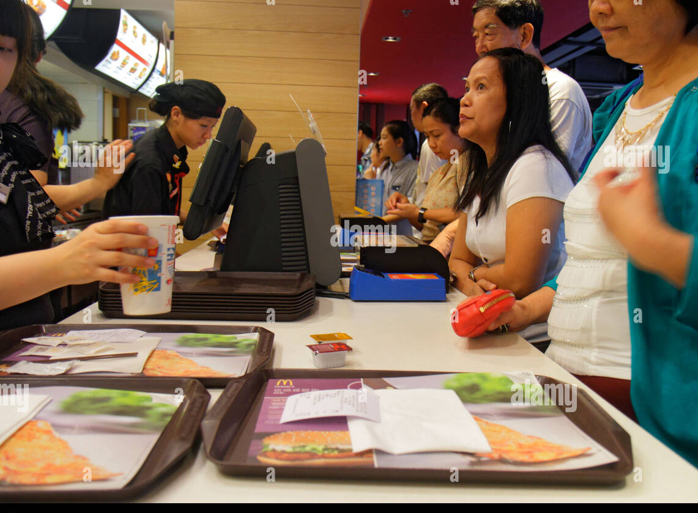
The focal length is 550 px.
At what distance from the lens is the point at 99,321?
130 centimetres

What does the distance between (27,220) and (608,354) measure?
4.27 feet

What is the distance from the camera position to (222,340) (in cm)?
109

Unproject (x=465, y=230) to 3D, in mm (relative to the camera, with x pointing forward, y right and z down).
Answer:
(2092, 446, -98)

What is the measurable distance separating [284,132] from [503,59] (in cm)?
246

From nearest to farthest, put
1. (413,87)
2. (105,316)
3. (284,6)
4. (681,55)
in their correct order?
(681,55), (105,316), (284,6), (413,87)

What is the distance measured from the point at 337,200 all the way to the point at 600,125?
9.88 ft

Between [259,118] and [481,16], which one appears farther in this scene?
[259,118]

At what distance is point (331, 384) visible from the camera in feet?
2.80

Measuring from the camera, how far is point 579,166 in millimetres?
2502

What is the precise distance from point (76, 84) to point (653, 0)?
28.5 feet

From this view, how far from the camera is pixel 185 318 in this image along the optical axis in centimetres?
133

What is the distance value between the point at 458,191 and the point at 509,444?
78.7 inches

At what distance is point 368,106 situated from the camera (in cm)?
1646

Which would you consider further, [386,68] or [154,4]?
[386,68]

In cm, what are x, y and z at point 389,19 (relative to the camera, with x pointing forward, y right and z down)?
(699, 52, -299)

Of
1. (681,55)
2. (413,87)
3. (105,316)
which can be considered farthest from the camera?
(413,87)

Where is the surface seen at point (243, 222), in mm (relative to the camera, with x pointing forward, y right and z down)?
(1636, -311, -101)

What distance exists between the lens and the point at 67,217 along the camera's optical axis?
8.05 feet

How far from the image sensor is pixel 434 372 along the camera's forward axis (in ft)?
3.00

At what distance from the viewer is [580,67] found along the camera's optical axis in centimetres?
990

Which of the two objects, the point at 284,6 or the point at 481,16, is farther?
the point at 284,6

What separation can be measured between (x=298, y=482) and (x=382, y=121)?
16.3 metres
